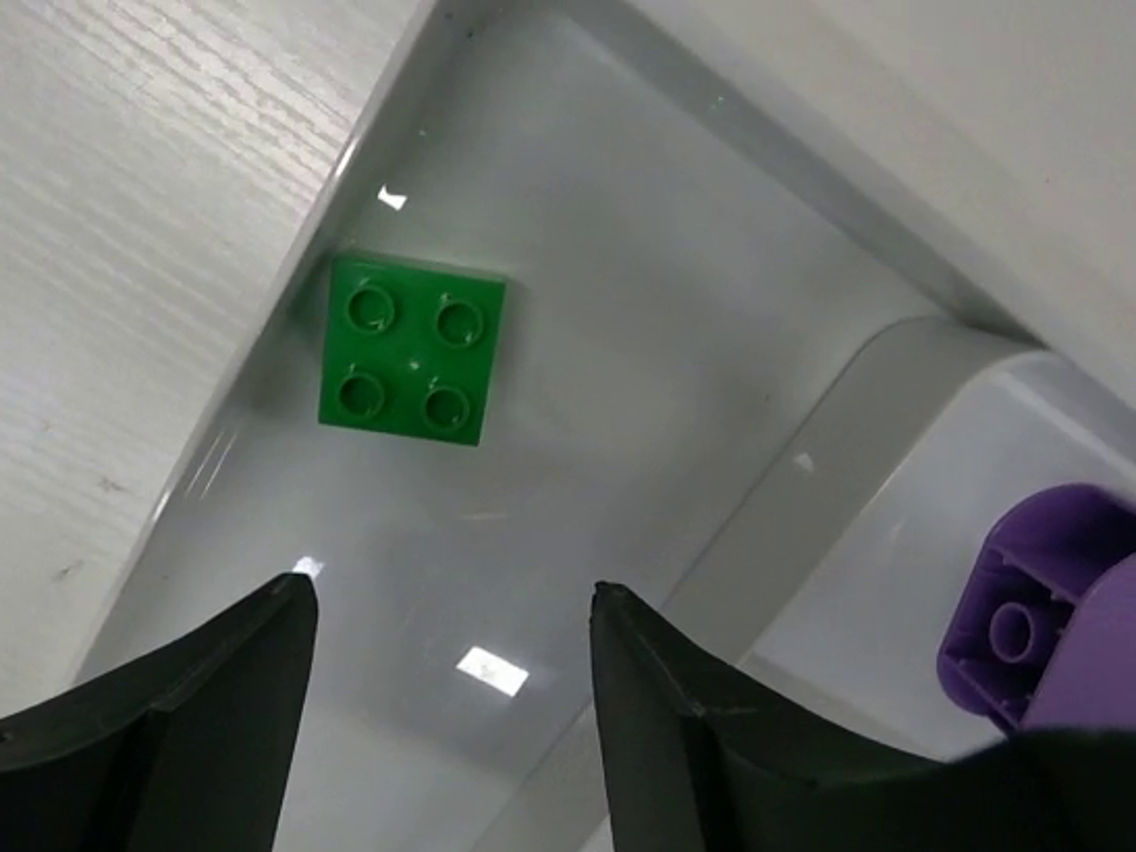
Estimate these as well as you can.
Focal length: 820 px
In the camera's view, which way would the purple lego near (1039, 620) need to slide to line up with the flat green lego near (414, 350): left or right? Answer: Left.
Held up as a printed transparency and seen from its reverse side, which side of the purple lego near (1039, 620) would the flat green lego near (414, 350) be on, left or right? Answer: Right.
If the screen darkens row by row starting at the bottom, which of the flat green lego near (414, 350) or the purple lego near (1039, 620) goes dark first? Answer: The purple lego.
